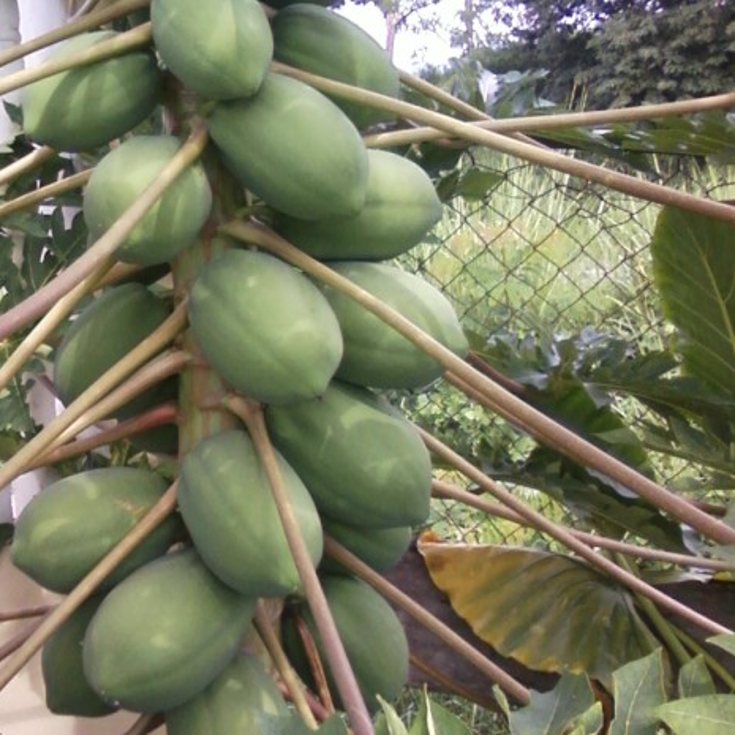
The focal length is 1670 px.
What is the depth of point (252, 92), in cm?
163.4
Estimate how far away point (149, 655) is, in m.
1.614
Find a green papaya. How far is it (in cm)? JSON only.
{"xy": [165, 634], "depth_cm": 162.5}
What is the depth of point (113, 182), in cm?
166.8
